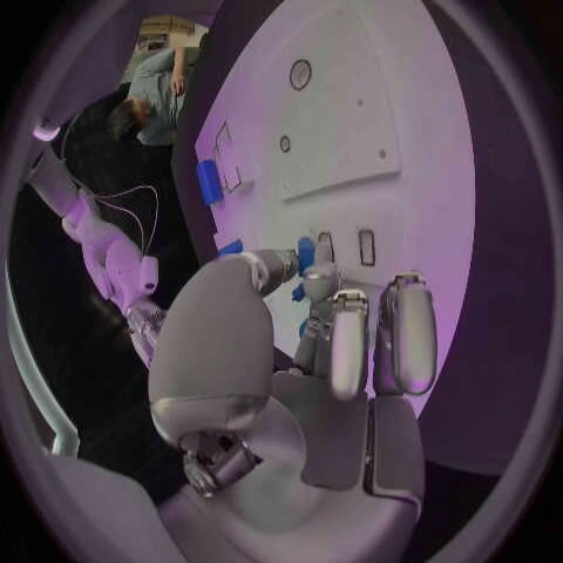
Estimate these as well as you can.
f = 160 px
As seen in the photo, which lies farther from the camera: the surface at (x=311, y=147) or the surface at (x=326, y=112)?
=> the surface at (x=311, y=147)
Estimate depth: the surface at (x=426, y=273). Give it in mm.
=> approx. 89 mm
Estimate the camera's range to the surface at (x=401, y=260). Give it in mm.
=> approx. 98 mm
depth of the surface at (x=201, y=156)
Give it in mm.
=> approx. 265 mm
the surface at (x=262, y=236) vs the surface at (x=392, y=224), which is further away
=> the surface at (x=262, y=236)
